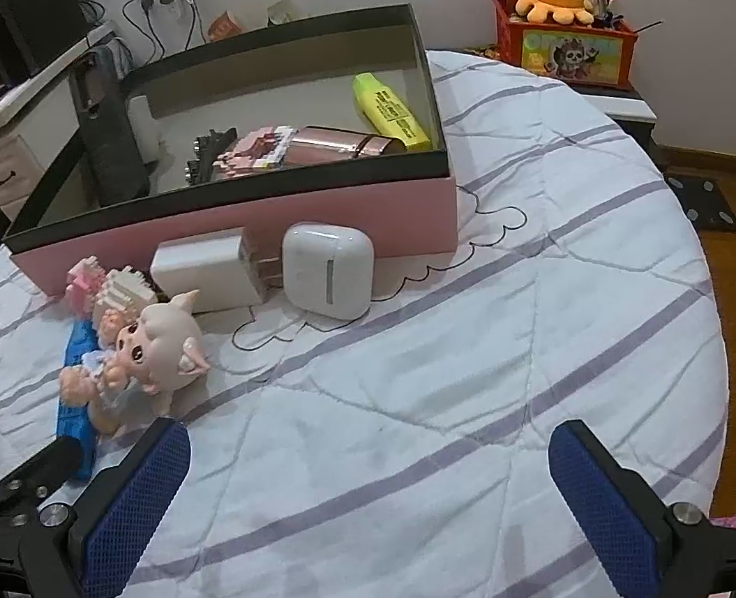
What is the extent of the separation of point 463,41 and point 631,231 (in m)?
1.09

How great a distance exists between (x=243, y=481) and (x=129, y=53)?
4.765ft

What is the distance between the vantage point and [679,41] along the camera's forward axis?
0.87 m

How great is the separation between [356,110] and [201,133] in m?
0.13

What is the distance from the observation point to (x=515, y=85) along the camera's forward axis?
0.29 metres

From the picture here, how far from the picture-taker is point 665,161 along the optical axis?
33.52 inches

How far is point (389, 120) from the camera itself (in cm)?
26.2

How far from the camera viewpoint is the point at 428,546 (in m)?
0.13

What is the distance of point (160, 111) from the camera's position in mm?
368

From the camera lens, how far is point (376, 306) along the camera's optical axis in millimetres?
199

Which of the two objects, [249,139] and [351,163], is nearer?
[351,163]

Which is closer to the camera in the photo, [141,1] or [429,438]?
[429,438]

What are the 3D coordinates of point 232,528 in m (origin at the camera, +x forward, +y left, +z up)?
(0.146, 0.053, -0.090)

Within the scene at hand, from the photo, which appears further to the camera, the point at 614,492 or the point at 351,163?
the point at 351,163

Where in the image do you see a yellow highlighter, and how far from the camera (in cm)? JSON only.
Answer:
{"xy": [393, 110], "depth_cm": 26.8}

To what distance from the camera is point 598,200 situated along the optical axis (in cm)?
21.4

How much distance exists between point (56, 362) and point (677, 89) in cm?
159.6

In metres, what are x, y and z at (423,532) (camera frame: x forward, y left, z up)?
(0.136, -0.020, -0.083)
